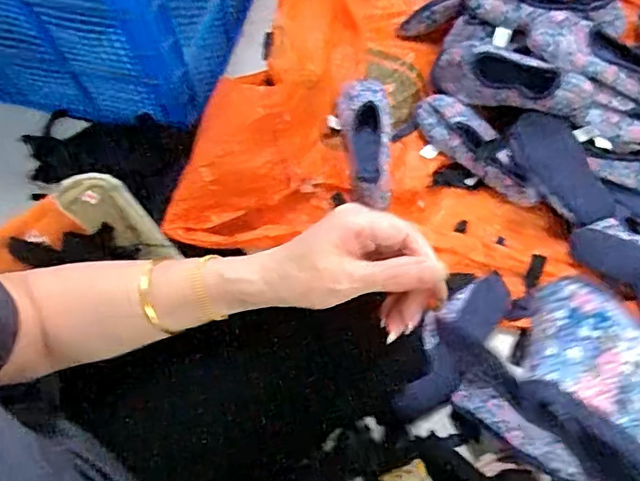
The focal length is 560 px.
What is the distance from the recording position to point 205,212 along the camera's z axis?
876 millimetres

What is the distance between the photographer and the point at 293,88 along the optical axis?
2.672 ft

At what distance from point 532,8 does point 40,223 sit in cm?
82.0

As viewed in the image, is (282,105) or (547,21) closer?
(282,105)

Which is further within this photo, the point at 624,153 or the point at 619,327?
the point at 624,153

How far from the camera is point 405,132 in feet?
3.371

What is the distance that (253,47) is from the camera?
1.102 m

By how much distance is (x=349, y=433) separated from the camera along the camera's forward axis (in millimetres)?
826

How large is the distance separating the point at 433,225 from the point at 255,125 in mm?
356

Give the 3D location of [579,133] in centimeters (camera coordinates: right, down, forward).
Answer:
(42.0, -17.2, 90.1)

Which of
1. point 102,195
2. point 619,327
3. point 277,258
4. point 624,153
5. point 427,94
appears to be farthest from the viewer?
point 427,94

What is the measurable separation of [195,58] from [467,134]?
0.486m

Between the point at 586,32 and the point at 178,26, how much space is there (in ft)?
2.096

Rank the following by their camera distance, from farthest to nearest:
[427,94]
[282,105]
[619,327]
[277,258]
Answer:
[427,94] > [282,105] > [277,258] > [619,327]

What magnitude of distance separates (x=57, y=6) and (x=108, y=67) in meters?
0.125

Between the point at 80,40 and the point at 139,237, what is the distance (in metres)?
0.508

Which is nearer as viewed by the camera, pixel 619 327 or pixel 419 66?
pixel 619 327

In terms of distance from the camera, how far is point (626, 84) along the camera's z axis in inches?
34.11

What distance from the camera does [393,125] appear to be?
1010 millimetres

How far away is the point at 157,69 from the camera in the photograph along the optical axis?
929 mm

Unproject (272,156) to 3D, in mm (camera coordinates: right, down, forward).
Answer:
(-73, -130, 856)

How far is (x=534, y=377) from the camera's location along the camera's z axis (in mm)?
270

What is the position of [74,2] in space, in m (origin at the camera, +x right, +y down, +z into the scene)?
(-0.362, -0.350, 0.821)
